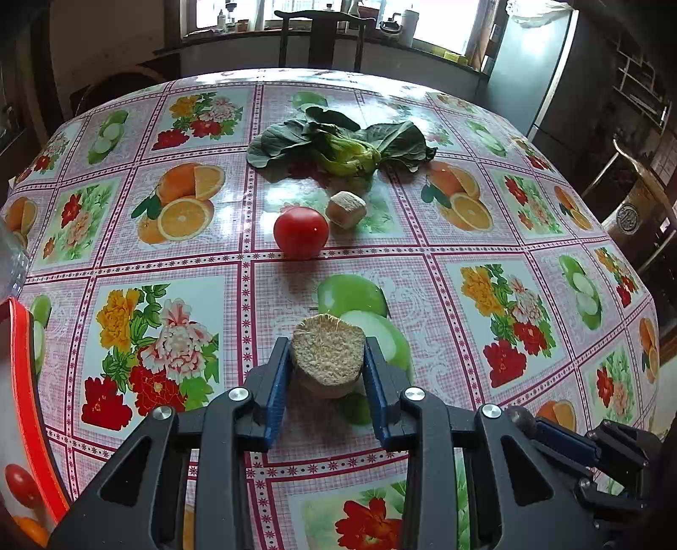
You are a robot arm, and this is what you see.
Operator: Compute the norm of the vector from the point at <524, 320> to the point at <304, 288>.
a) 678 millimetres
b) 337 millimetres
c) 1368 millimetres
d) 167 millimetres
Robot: d
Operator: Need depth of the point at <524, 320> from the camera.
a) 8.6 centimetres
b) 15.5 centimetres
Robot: b
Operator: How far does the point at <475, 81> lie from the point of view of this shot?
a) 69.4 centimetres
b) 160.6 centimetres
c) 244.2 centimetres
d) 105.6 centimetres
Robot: d
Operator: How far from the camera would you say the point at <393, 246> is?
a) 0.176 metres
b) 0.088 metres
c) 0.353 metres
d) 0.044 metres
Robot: a
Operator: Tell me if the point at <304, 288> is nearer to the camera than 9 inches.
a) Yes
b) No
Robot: a
